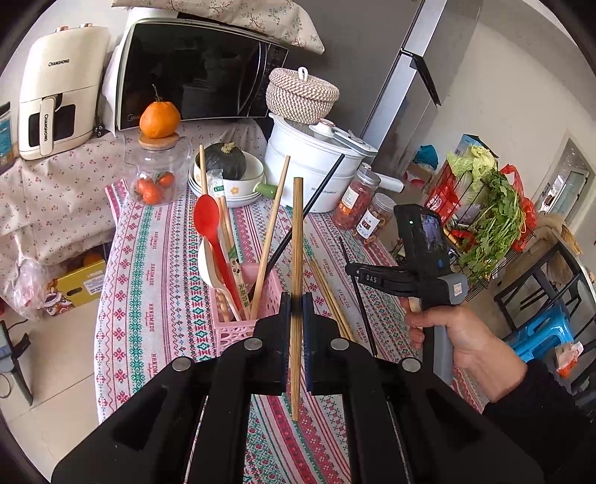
What's the z-distance of the pink basket at (238, 328) from the camera? (Unit: m) Digits only.
0.206
Tell which is farther away: pixel (426, 86) or pixel (120, 188).
pixel (426, 86)
Quick one: depth of pixel (295, 250)? (Unit: m) Digits only.
0.140
